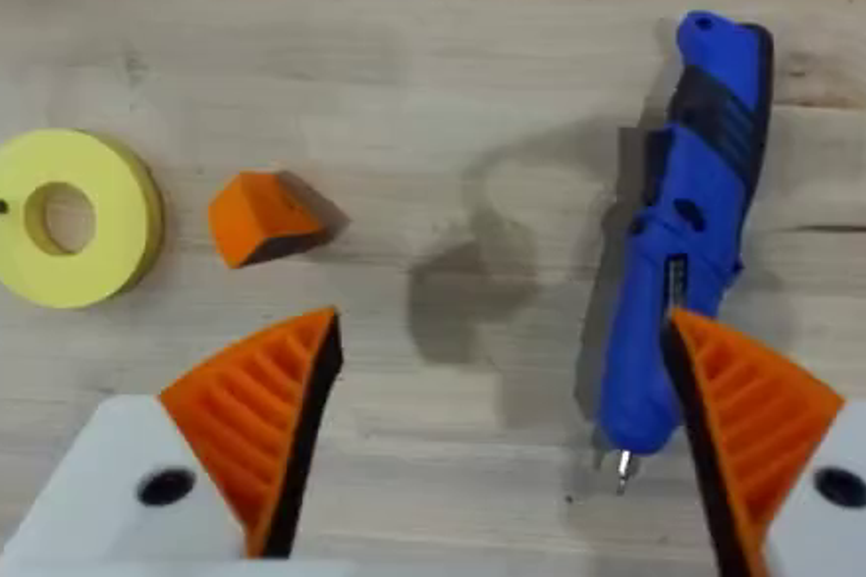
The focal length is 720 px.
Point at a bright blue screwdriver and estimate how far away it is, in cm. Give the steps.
Location: (688, 234)
Endpoints: (643, 455), (730, 20)
Span in the image = sqrt((730 - 643)^2 + (455 - 20)^2) = 444 px
Physical span: about 20.1 cm
Depth = focal length * physical span / span in the image = 720 * 20.1 / 444 = 32.6 cm
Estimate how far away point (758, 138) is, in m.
0.323
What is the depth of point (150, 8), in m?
0.355
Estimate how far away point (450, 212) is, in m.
0.364
